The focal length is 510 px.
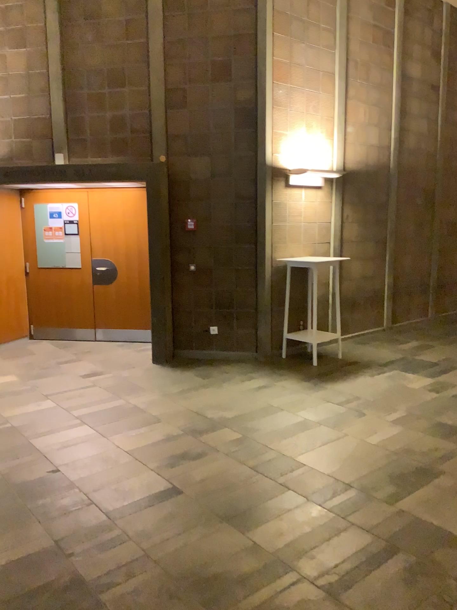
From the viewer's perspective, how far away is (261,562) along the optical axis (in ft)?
7.61

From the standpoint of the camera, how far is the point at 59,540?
98.1 inches

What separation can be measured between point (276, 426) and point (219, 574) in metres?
1.72

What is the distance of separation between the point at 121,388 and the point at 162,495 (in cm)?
205

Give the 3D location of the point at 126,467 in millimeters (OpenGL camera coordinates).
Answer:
(-650, -1080, -3246)

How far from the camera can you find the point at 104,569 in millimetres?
2279

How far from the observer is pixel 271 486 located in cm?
301

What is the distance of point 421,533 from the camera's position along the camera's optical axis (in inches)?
99.6

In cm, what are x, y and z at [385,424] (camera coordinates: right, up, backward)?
(122, -97, -391)

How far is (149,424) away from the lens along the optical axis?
13.0 feet

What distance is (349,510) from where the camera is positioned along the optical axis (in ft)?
8.99

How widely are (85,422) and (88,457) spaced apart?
66 cm

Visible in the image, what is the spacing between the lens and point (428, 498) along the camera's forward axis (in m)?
2.86

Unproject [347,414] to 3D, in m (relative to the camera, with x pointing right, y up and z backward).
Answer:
(0.98, -0.95, -4.13)

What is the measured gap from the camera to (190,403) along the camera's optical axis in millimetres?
4438
